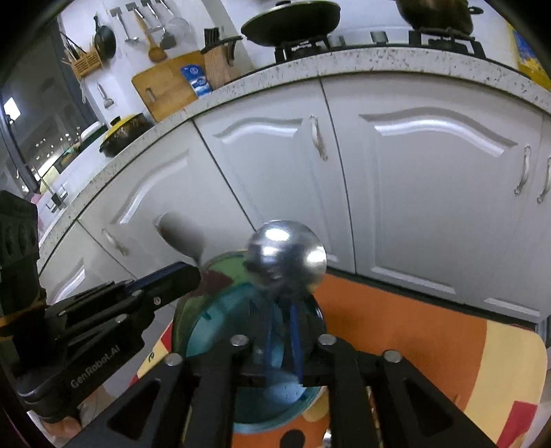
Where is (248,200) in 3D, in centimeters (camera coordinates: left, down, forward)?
(10.8, -16.6, 77.8)

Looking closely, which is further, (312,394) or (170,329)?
(170,329)

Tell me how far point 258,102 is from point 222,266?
426 mm

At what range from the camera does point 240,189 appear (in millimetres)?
746

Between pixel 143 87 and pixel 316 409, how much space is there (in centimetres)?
109.9

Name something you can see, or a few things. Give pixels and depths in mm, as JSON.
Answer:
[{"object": "ladle", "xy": [286, 258], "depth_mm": 126}]

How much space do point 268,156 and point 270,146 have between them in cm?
3.9

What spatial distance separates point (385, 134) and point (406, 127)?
0.150ft

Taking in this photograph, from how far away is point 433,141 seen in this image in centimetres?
26.9

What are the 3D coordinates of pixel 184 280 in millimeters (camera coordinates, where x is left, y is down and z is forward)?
(63, 24, 132)

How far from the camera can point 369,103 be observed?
29.2 centimetres

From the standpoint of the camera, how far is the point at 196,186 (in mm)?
661

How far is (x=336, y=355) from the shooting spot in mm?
69

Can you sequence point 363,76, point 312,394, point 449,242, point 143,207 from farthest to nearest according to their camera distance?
point 143,207 > point 449,242 > point 363,76 > point 312,394

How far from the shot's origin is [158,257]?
60.5 cm

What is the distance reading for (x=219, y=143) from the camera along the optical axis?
599 millimetres

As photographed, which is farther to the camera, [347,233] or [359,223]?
[347,233]

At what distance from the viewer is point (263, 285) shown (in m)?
0.130
